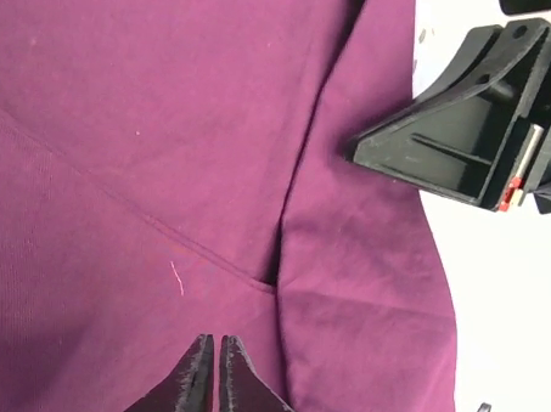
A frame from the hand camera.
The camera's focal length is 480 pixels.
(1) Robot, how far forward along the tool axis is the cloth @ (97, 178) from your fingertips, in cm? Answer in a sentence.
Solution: The cloth @ (97, 178) lies ahead of the gripper tips, along the gripper axis, by 4.5 cm.
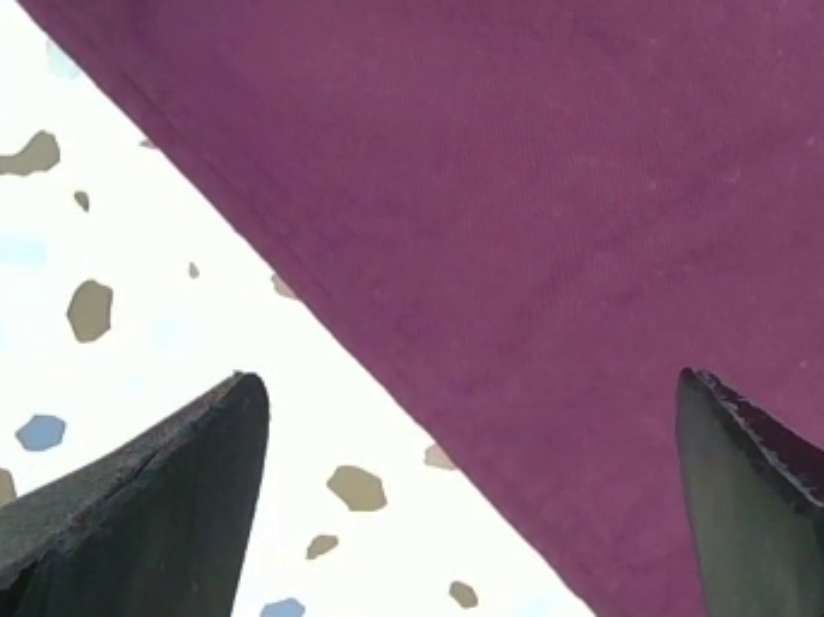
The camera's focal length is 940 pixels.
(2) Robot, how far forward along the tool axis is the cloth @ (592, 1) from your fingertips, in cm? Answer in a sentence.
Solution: The cloth @ (592, 1) lies ahead of the gripper tips, along the gripper axis, by 12.6 cm.
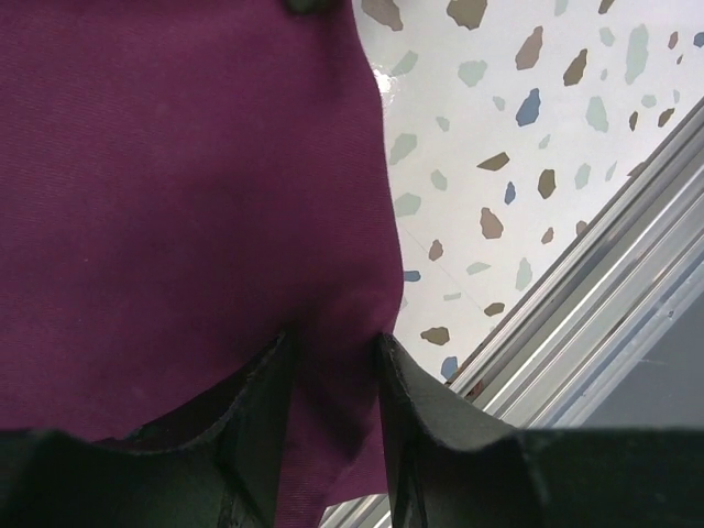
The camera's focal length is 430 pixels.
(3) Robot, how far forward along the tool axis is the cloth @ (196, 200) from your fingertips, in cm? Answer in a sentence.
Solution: The cloth @ (196, 200) lies ahead of the gripper tips, along the gripper axis, by 3.3 cm.
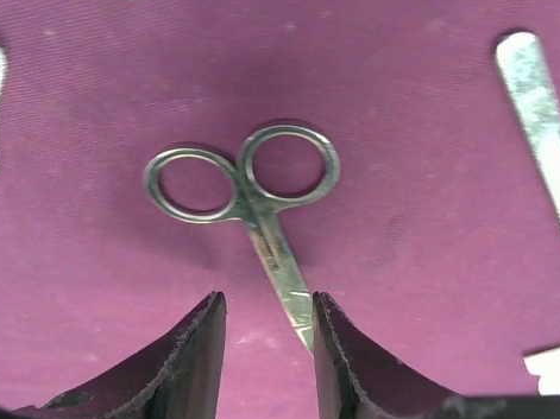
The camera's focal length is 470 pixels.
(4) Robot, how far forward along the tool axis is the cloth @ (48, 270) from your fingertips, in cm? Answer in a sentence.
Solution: The cloth @ (48, 270) lies ahead of the gripper tips, along the gripper axis, by 0.9 cm.
